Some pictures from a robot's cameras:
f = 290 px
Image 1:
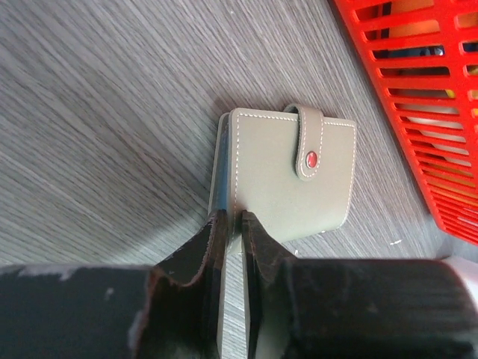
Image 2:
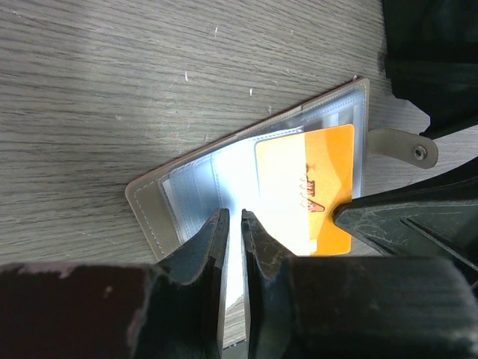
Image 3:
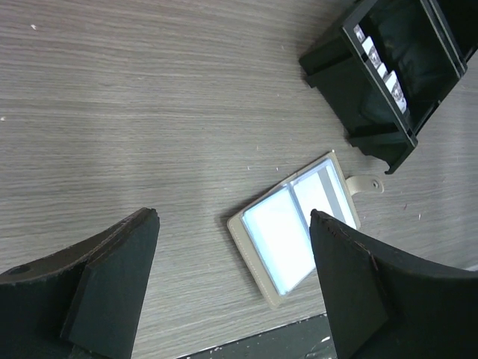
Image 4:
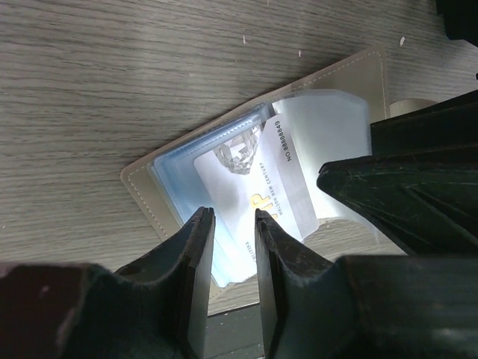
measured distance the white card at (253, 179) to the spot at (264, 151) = 1.6 cm
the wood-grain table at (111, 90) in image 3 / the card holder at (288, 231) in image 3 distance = 20.9 cm
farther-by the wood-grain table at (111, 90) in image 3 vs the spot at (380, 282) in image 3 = 16.5 cm
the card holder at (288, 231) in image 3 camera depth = 30.0 cm
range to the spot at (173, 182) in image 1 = 14.5 cm
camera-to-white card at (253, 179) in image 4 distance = 16.1 cm
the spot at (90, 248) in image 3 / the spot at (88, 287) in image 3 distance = 1.6 cm
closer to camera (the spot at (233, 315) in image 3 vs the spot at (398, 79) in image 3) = the spot at (233, 315) in image 3
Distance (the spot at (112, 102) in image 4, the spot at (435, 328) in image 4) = 13.6 cm
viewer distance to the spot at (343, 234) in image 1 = 24.7 cm
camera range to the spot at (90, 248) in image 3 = 9.1 cm
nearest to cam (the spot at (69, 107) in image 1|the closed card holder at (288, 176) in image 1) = the spot at (69, 107) in image 1
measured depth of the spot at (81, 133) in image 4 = 13.0 cm
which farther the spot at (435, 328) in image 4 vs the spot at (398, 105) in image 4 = the spot at (398, 105) in image 4
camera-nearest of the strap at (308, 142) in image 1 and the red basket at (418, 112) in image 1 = the strap
